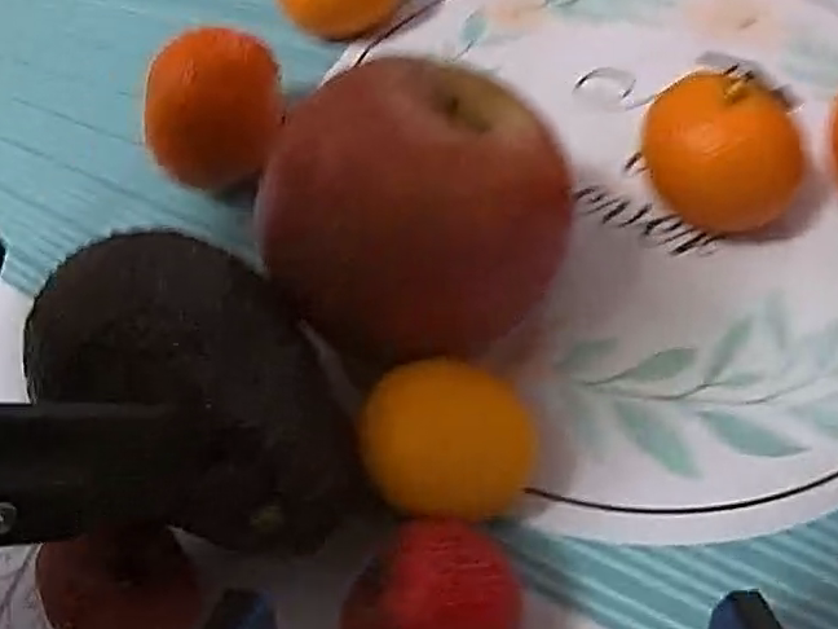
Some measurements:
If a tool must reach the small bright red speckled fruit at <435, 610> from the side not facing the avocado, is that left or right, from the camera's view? Right
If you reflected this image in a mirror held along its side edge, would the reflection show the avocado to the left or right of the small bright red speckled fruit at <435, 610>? Right
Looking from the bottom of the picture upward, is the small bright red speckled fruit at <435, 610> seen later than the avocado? No
